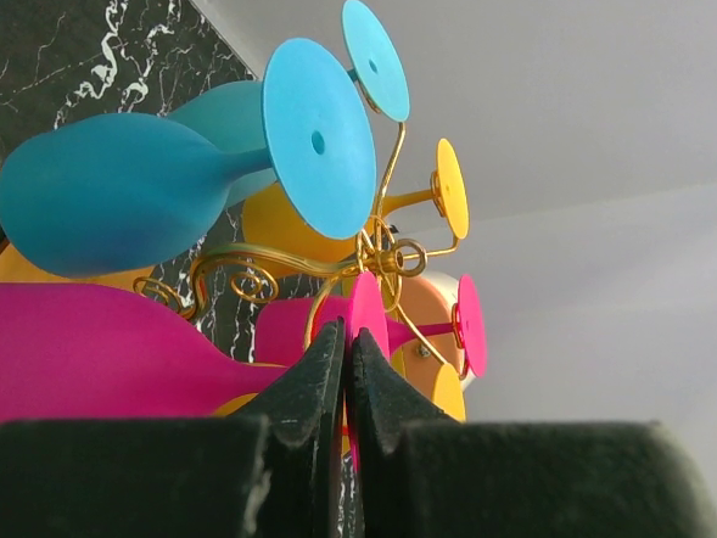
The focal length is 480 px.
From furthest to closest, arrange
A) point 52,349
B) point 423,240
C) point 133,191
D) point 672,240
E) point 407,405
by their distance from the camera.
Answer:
point 423,240
point 672,240
point 133,191
point 52,349
point 407,405

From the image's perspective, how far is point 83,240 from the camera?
0.216 metres

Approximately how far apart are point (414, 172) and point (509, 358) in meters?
0.411

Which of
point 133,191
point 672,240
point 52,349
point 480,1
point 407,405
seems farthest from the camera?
point 672,240

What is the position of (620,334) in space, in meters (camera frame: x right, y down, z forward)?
(0.463, 0.115, 0.840)

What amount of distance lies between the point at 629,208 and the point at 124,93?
90.7cm

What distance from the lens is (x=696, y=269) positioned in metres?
0.831

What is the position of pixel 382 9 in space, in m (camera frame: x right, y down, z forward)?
(0.034, -0.361, 0.662)

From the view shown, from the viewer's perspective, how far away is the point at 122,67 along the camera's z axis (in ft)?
1.684

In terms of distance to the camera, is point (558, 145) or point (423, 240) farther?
point (423, 240)

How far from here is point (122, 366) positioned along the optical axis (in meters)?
0.162

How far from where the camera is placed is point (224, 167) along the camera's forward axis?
203 millimetres

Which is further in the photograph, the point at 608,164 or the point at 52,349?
the point at 608,164

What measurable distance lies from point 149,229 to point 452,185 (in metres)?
0.228

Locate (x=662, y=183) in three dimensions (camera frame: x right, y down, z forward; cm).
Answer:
(58.9, -16.6, 91.9)

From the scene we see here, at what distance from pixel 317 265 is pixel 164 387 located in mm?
131

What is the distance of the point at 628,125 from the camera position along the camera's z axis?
0.809 metres

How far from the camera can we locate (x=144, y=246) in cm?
22.0

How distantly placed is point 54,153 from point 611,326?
0.885m

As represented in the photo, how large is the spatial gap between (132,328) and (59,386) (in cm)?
2.9

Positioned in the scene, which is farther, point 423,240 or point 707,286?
point 423,240

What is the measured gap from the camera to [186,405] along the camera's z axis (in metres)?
0.163

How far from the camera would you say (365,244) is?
265mm
